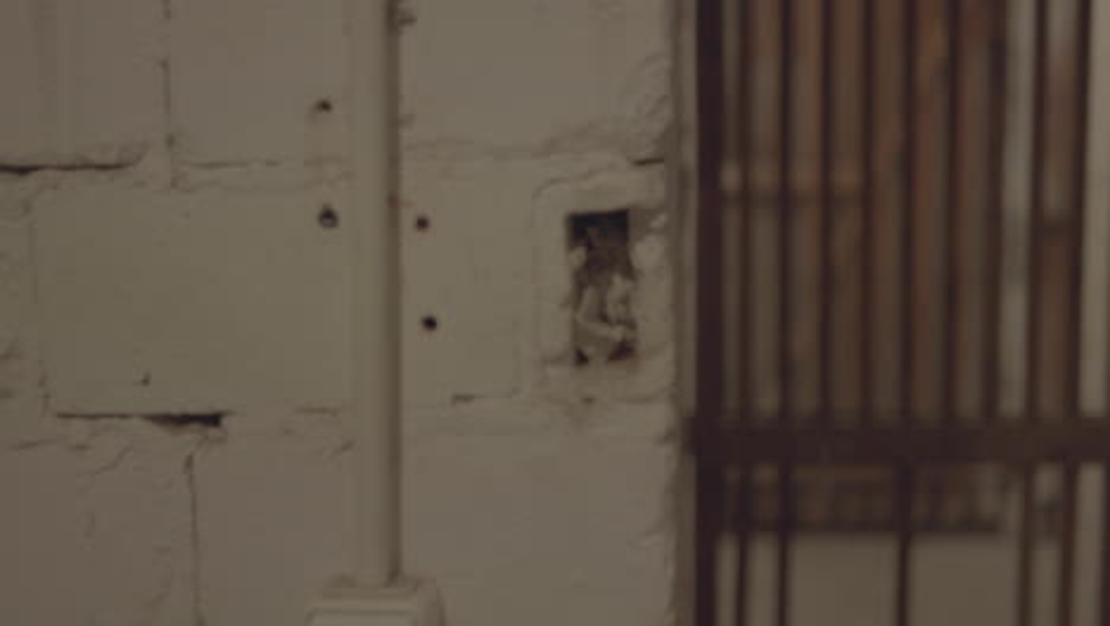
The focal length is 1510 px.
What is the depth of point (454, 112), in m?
1.173
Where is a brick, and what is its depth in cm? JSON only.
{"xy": [190, 299], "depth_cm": 119.6}
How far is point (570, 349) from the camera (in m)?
1.182
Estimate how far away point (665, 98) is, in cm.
116.5
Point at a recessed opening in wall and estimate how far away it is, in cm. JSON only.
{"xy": [601, 288], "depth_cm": 120.0}
